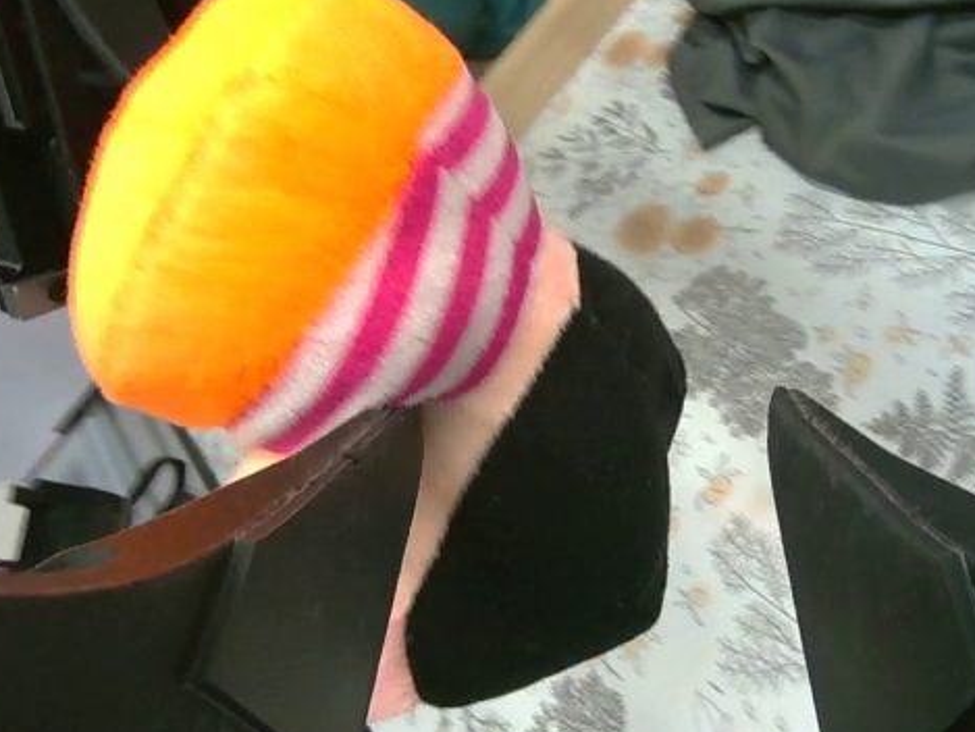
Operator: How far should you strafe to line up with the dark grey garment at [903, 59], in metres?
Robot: Right 0.17 metres.
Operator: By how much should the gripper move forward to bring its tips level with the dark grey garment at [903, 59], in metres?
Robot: About 0.33 metres.
